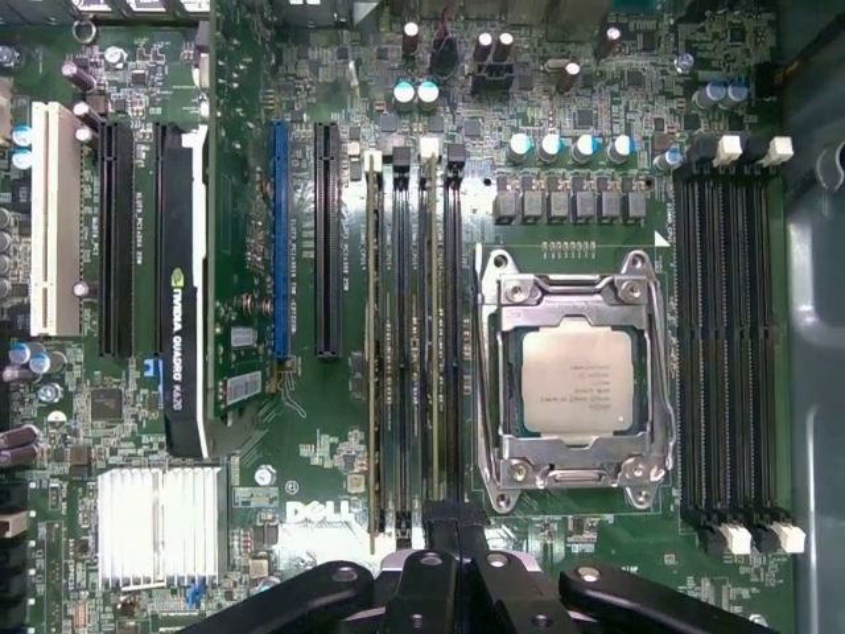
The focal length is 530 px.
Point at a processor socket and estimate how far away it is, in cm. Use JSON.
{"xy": [571, 381], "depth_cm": 20.1}
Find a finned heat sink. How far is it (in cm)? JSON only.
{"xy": [160, 522], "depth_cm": 19.1}
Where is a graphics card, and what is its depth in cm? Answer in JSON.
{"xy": [178, 264], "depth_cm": 13.6}
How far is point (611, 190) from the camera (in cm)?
20.4
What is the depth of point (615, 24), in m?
0.213
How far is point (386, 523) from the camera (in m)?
0.201
